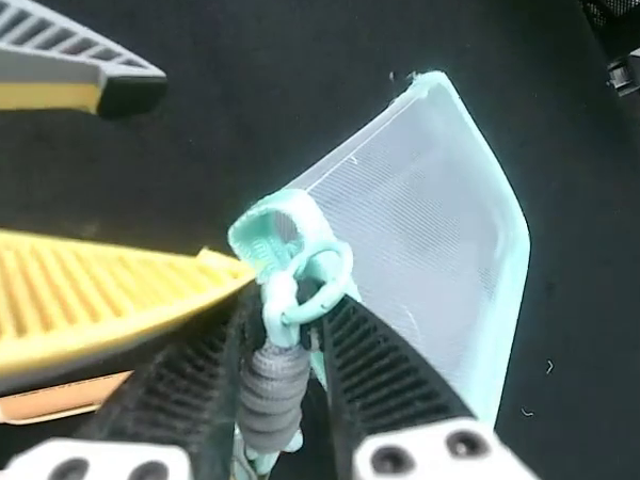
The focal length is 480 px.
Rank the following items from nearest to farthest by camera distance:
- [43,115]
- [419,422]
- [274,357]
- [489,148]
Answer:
[419,422] → [274,357] → [43,115] → [489,148]

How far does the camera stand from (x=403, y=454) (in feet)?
0.252

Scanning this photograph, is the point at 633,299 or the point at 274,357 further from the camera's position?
the point at 633,299

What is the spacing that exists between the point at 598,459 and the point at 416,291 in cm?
17.8

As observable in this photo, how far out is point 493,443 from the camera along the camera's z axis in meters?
0.078

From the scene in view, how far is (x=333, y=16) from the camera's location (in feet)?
0.989

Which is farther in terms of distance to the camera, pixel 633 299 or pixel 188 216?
pixel 633 299

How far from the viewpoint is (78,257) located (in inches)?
3.69

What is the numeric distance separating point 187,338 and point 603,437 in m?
0.330

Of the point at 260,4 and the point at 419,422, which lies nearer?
the point at 419,422

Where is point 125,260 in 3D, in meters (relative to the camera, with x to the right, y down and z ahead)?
(-0.041, 0.004, 0.101)

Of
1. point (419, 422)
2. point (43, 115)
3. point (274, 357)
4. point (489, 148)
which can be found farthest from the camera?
point (489, 148)

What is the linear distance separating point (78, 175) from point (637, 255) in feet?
1.235

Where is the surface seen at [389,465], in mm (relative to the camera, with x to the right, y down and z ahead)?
(11, 35, 78)

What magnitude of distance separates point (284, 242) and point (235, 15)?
0.185m

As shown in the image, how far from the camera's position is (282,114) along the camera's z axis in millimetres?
282

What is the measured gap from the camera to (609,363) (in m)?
0.338

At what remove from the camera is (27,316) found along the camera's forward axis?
81 mm

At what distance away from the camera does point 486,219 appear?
1.008 feet

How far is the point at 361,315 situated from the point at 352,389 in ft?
0.082

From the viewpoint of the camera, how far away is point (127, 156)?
0.250 m

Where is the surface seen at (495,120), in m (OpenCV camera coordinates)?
(0.121, -0.083, 0.333)

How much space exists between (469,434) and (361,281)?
0.612ft
